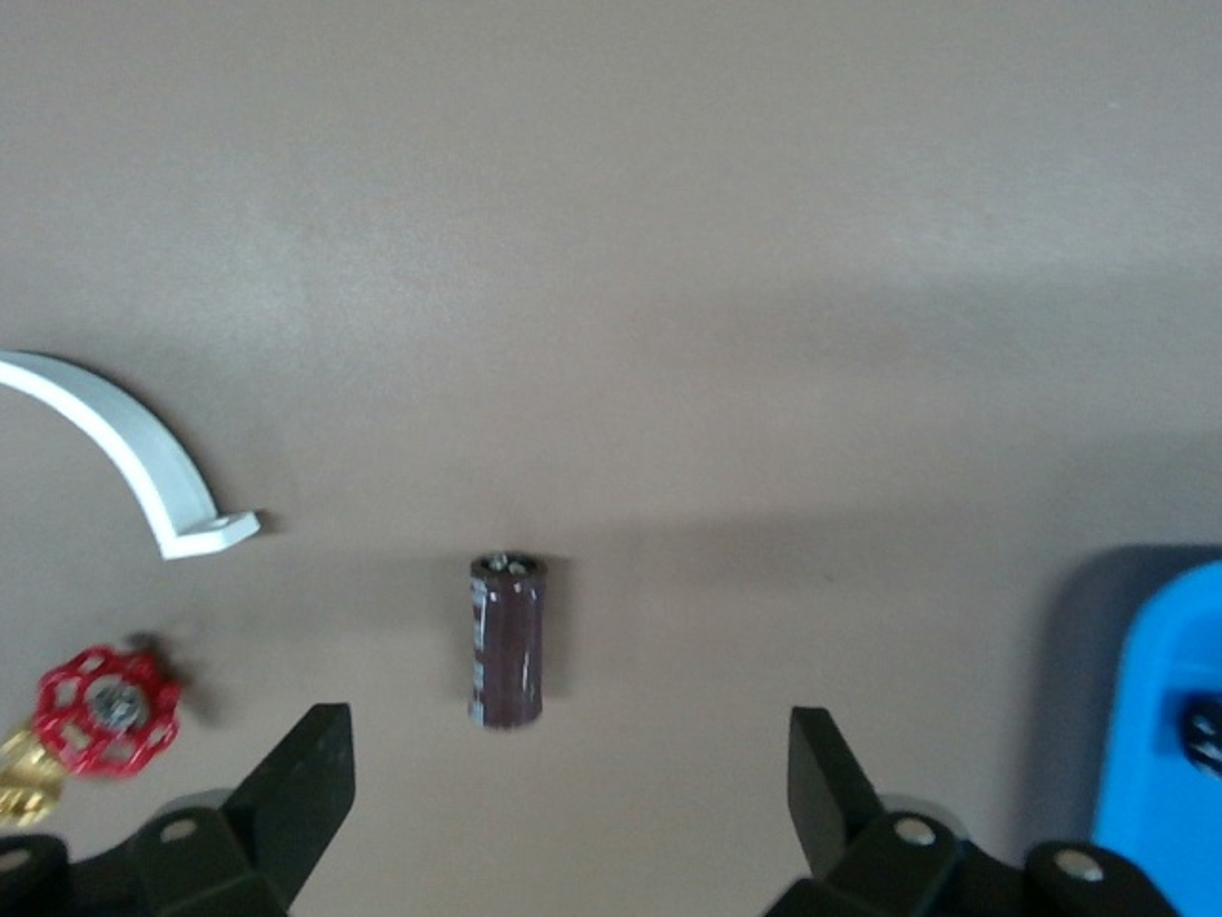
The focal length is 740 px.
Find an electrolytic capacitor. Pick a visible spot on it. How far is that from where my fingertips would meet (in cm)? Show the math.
Where the fingertips would meet: pixel (570, 746), depth ≈ 16.4 cm
Electrolytic capacitor: pixel (508, 640), depth ≈ 27.1 cm
Forward = object depth - fingertip depth = 27.1 - 16.4 = 10.7 cm
Right of the fingertips ≈ -2.9 cm
Down from the fingertips ≈ 0.1 cm
Straight-line distance = sqrt(forward^2 + right^2 + down^2) = sqrt(10.7^2 + (-2.9)^2 + 0.1^2) = 11.1 cm
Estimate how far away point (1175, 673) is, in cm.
29.7
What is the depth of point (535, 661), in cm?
27.9
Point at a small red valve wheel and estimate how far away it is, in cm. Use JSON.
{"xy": [109, 709], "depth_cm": 27.6}
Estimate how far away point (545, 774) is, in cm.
31.4
